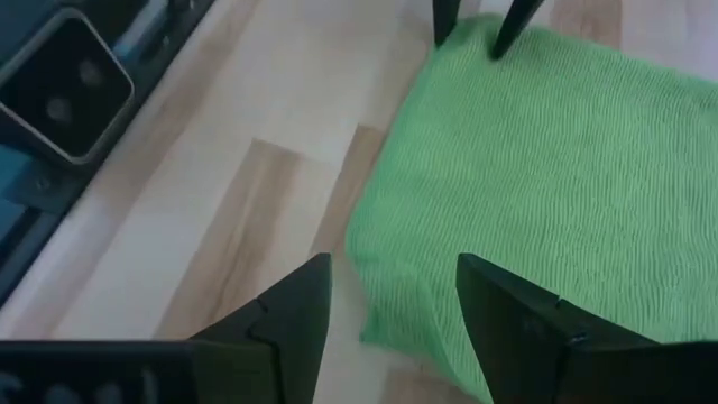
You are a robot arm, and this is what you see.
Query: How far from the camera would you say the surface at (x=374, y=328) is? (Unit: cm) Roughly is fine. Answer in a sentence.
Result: The depth of the surface at (x=374, y=328) is 14 cm.
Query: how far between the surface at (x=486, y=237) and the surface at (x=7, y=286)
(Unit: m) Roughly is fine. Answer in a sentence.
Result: The 3D distance between the surface at (x=486, y=237) and the surface at (x=7, y=286) comes to 0.19 m.
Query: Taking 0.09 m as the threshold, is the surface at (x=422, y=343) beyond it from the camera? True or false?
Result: True
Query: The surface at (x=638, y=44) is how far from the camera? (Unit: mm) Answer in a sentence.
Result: The estimated depth of the surface at (x=638, y=44) from the camera is 223 mm.
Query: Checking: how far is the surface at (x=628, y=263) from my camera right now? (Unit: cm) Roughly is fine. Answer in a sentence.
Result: The depth of the surface at (x=628, y=263) is 16 cm.
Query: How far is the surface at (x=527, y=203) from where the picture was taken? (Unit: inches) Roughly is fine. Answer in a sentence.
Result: Along the camera's viewing axis, the surface at (x=527, y=203) is 7 in out.
